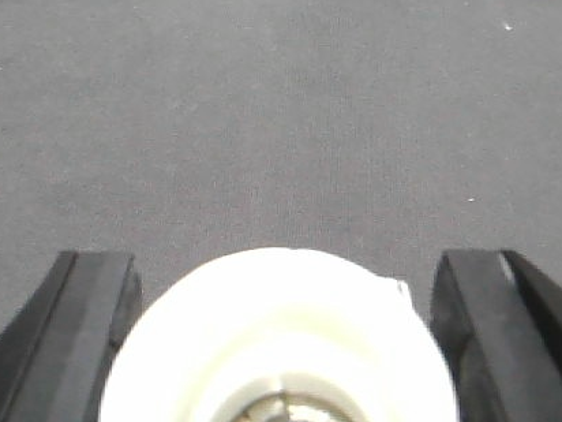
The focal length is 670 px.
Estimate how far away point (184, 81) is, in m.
0.64
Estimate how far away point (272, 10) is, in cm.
72.9
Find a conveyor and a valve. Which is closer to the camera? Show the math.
Conveyor: pixel (259, 55), depth ≈ 67.4 cm
Valve: pixel (280, 357), depth ≈ 10.1 cm
Depths: 10.1 < 67.4
Closer to the camera: valve
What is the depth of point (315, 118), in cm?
61.2
